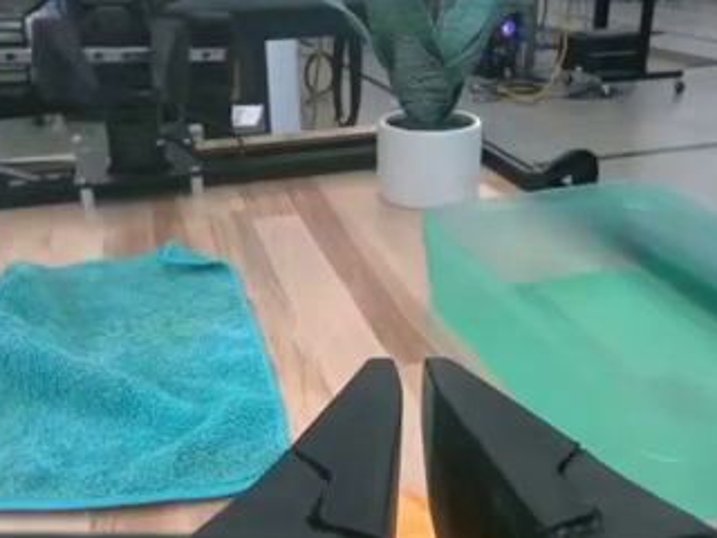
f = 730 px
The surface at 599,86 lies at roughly 151 in from the camera.
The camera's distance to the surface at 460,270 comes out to 17 in.
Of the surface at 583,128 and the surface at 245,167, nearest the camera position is the surface at 245,167.
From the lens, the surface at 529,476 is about 3 in away.
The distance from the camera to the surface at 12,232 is 25 in.
